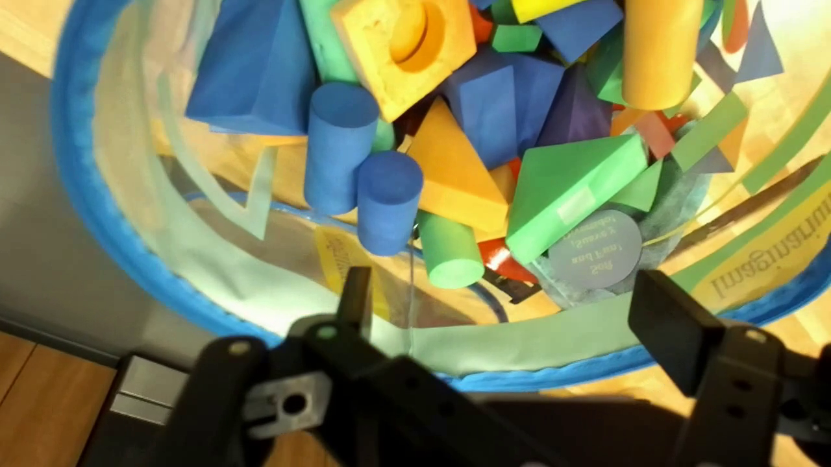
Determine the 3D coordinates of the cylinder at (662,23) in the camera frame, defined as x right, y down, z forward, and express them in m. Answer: (0.134, -0.114, 0.259)
